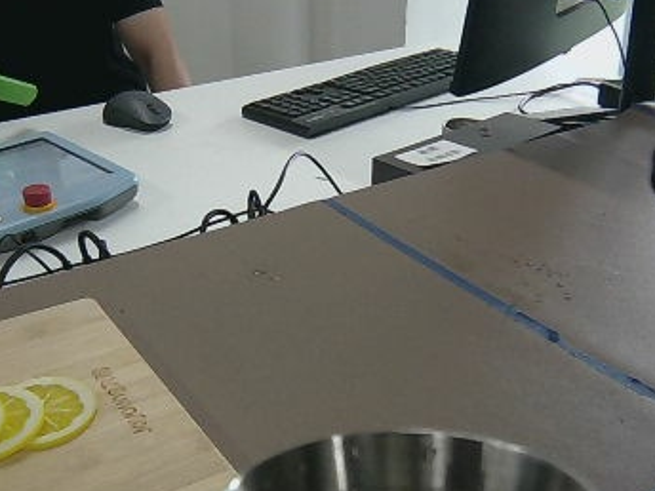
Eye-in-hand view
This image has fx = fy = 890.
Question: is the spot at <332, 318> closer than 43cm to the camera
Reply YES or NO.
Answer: NO

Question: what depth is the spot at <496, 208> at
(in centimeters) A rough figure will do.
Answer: 74cm

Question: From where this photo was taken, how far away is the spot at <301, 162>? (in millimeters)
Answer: 1121mm

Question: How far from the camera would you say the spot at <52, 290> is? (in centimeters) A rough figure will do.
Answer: 61cm

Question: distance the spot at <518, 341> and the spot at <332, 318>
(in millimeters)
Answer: 121mm

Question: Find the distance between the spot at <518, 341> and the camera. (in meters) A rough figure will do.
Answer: 0.55m

